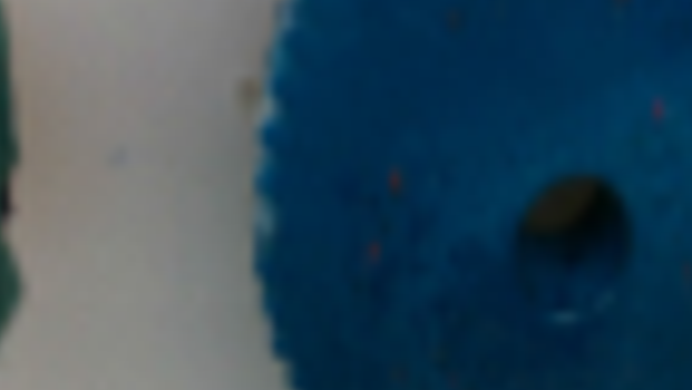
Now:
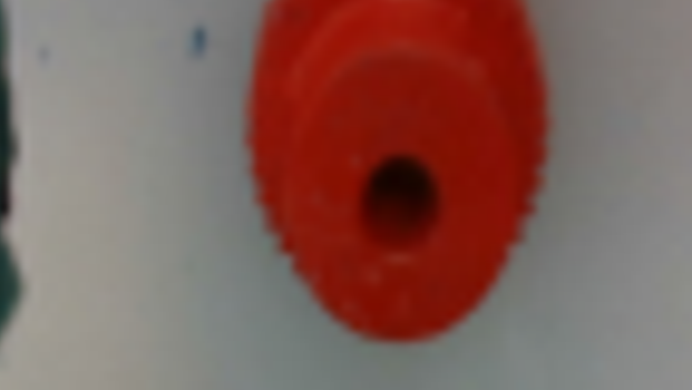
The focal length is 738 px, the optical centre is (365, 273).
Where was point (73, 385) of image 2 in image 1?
out of view
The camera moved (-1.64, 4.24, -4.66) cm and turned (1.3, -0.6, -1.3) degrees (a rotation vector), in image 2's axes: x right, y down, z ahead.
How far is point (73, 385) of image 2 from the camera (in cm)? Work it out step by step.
In image 1: out of view, so can't triangulate
Depth by eye ≈ 30.7 cm
